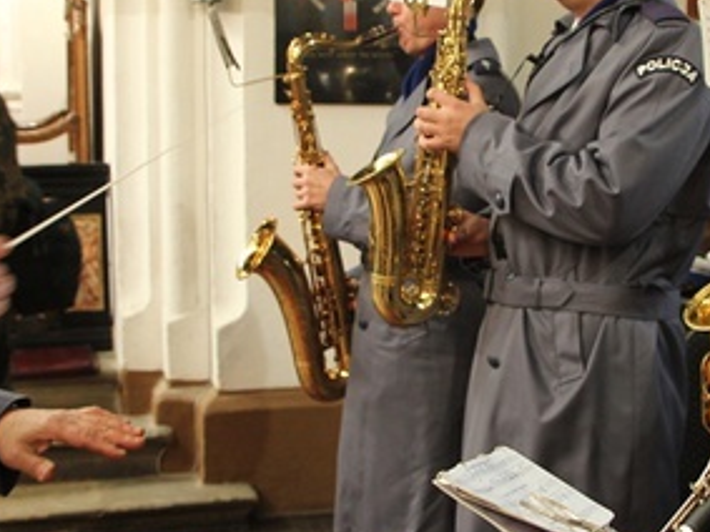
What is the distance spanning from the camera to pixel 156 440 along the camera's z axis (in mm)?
5351

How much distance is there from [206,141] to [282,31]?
562 mm

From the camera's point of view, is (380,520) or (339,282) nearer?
(380,520)

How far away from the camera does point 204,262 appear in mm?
5428

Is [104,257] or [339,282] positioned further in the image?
[104,257]

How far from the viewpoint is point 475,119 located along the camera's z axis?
3.03m

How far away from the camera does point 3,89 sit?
37.3 ft

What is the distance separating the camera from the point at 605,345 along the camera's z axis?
2.89 metres

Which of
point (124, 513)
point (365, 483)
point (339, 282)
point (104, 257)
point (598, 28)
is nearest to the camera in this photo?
point (598, 28)

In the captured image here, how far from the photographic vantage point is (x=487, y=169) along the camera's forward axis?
2.91m

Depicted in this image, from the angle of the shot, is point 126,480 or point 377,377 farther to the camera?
point 126,480

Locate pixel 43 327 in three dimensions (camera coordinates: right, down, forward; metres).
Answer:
(-1.42, 0.28, 6.40)

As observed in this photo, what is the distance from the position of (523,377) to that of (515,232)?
12.8 inches

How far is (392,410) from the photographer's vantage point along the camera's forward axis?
138 inches

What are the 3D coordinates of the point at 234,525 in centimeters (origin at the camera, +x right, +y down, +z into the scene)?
(-44, 96, 515)

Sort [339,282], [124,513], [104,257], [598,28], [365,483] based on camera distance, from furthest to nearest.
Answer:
1. [104,257]
2. [124,513]
3. [339,282]
4. [365,483]
5. [598,28]

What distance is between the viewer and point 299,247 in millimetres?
5163

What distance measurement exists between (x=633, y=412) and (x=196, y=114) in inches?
111

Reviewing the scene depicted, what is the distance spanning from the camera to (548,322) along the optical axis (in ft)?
9.71

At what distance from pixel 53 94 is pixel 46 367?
18.8 feet

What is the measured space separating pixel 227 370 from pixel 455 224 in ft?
6.43

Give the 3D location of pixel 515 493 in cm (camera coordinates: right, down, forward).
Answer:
(22, 32, 189)

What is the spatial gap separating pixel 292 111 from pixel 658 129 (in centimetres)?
197
